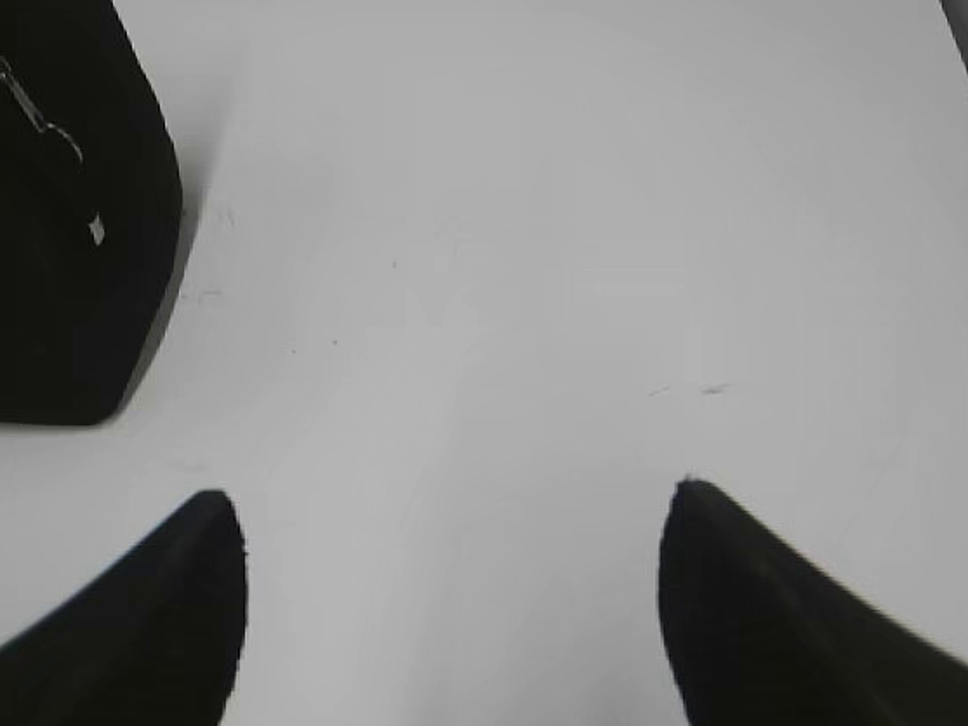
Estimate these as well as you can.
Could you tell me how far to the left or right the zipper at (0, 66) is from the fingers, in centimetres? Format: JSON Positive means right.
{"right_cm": -16.1}
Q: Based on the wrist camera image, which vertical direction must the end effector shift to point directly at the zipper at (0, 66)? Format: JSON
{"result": "up"}
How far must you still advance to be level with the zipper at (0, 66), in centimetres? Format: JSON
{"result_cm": 23.6}
